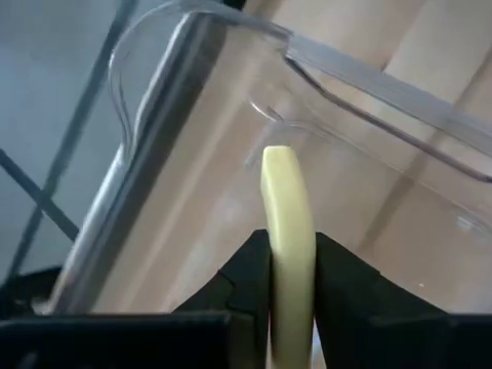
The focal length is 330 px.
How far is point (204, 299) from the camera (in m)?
0.06
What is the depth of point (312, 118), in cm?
18.6
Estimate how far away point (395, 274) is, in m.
0.17
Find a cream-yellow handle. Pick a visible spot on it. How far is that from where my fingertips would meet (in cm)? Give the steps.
Where the fingertips would meet: pixel (288, 245), depth ~ 11.0 cm
Cream-yellow handle: pixel (286, 221), depth ~ 8.6 cm
Ahead = object depth - fingertip depth = 8.6 - 11.0 = -2.4 cm
Right of the fingertips ~ -0.3 cm
Down from the fingertips ~ -1.0 cm
Distance = sqrt(ahead**2 + right**2 + down**2) = sqrt((-2.4)**2 + (-0.3)**2 + (-1.0)**2) = 2.6 cm
